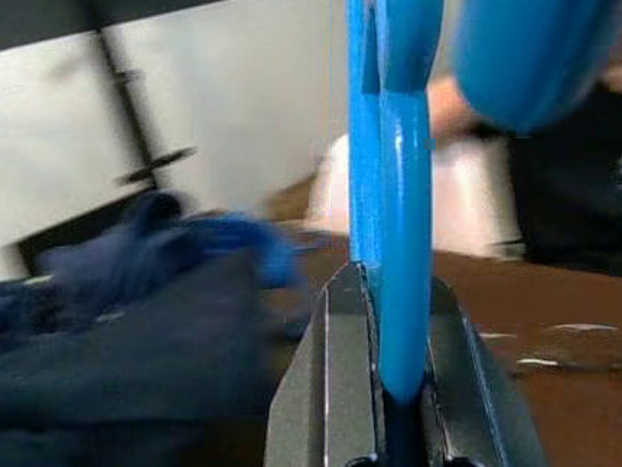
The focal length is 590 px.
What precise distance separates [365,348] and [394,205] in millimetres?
21

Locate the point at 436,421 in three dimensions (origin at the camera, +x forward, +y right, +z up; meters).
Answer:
(0.068, 0.015, -0.022)

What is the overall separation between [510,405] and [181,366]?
0.987 feet

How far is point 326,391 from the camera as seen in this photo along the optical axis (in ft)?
0.239

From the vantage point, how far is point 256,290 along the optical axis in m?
0.420

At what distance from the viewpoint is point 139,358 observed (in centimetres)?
35.7

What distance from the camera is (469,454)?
6.5 centimetres

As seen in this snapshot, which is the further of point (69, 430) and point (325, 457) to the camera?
point (69, 430)

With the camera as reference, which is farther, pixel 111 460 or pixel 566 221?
pixel 566 221

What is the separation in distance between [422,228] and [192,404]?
302mm

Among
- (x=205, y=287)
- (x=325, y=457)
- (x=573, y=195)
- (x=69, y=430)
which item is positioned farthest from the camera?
(x=573, y=195)

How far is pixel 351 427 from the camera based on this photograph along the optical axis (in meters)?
0.068

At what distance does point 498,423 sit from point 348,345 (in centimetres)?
2.1

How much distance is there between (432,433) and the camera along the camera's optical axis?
0.068 metres

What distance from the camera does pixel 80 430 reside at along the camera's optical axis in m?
0.326

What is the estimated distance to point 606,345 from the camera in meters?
0.409

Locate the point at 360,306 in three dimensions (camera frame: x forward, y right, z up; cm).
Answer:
(8.6, 0.7, -1.1)

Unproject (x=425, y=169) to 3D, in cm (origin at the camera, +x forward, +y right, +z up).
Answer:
(6.7, 1.3, 0.8)

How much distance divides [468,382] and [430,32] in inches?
1.68

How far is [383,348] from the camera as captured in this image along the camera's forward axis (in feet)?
0.237

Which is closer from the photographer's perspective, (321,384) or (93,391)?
(321,384)

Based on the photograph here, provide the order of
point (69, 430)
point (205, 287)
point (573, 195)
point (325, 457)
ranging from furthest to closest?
point (573, 195)
point (205, 287)
point (69, 430)
point (325, 457)

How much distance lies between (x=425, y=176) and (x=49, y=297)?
440 mm
